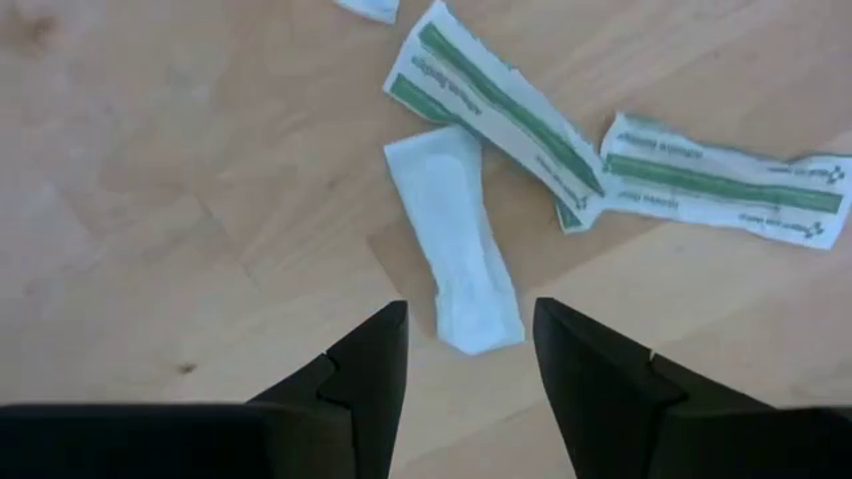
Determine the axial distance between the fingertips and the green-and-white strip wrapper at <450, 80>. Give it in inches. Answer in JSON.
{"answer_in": 2.3}
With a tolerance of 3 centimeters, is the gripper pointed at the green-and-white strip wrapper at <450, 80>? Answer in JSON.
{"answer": false}
